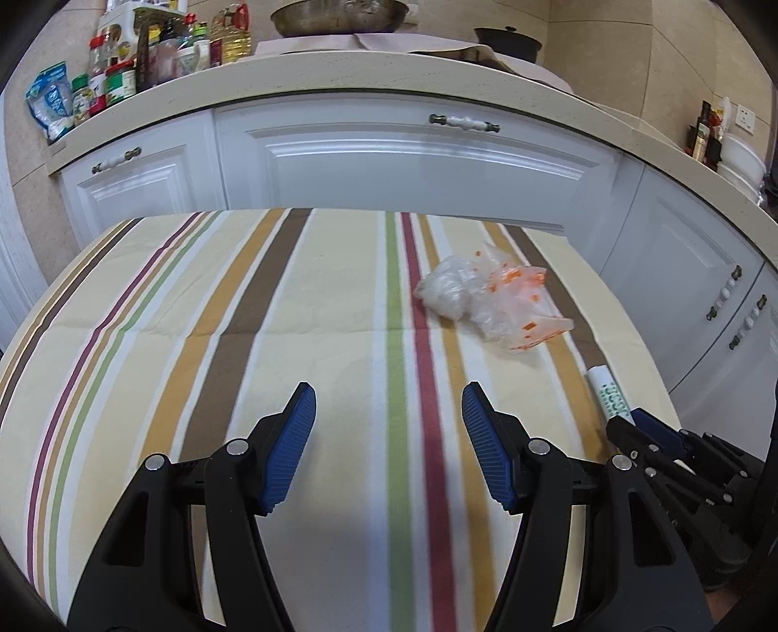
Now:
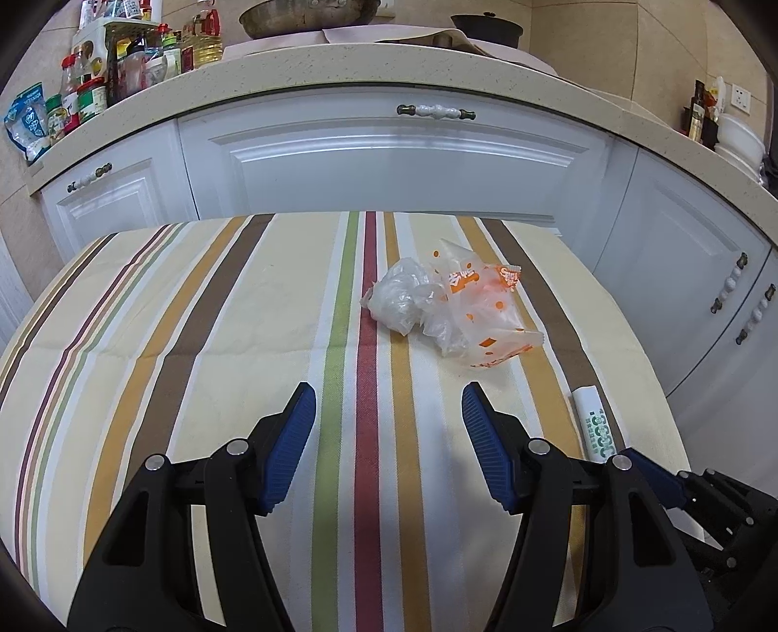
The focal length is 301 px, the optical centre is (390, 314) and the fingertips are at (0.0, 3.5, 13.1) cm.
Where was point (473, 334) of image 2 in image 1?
[516, 320]
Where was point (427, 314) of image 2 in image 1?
[474, 303]
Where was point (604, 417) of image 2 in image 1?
[615, 388]
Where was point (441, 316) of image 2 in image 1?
[485, 306]
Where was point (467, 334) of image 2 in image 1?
[507, 322]
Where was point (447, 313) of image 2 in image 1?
[490, 303]
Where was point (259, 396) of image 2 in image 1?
[327, 371]
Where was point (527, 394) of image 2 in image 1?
[554, 373]
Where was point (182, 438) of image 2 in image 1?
[246, 413]
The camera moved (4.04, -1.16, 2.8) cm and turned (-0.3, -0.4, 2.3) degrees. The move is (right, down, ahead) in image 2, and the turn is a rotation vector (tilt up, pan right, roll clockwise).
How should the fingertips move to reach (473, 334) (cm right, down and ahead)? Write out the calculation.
In image 1: (516, 320)
Lens distortion: too large to triangulate
Depth by eye ~ 15.7 cm
Right of the camera ~ 4.5 cm
Down from the camera ~ 1.1 cm
Offset = (right, down, depth) - fingertips = (4.5, 1.1, 15.7) - (0.0, 3.5, 13.1) = (4.5, -2.4, 2.6) cm
Between the fingers? no
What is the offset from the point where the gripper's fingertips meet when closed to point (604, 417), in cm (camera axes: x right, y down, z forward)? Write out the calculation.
In image 1: (615, 388)
Lens distortion: too large to triangulate
Depth by eye ~ 14.6 cm
Right of the camera ~ 13.5 cm
Down from the camera ~ 6.5 cm
Offset = (right, down, depth) - fingertips = (13.5, 6.5, 14.6) - (0.0, 3.5, 13.1) = (13.5, 3.0, 1.5) cm
Between the fingers? no
